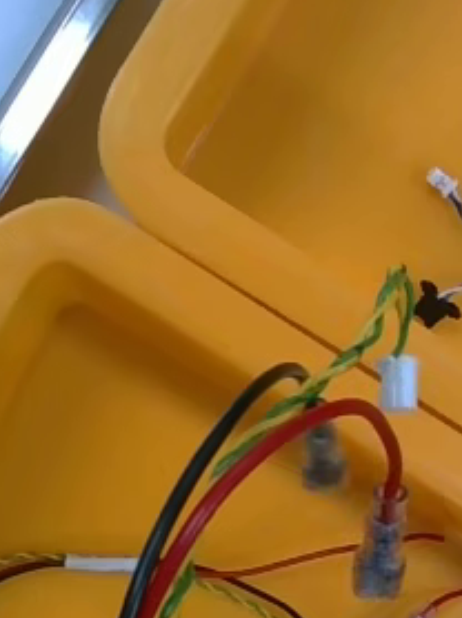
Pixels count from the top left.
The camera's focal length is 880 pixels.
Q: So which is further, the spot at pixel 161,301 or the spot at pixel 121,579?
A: the spot at pixel 121,579
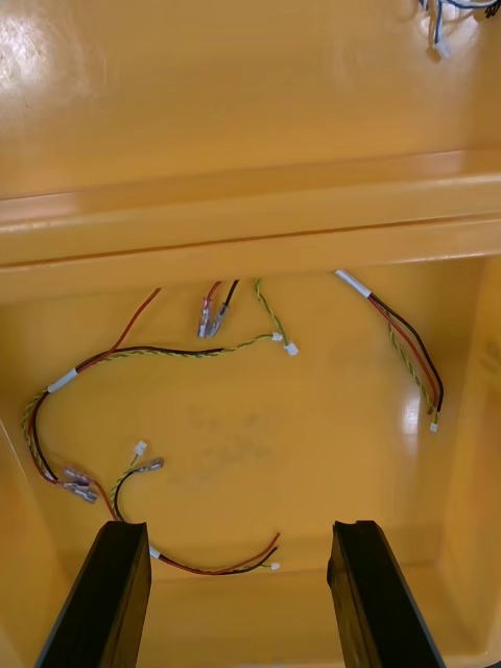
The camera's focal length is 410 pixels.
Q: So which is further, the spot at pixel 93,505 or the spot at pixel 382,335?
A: the spot at pixel 93,505
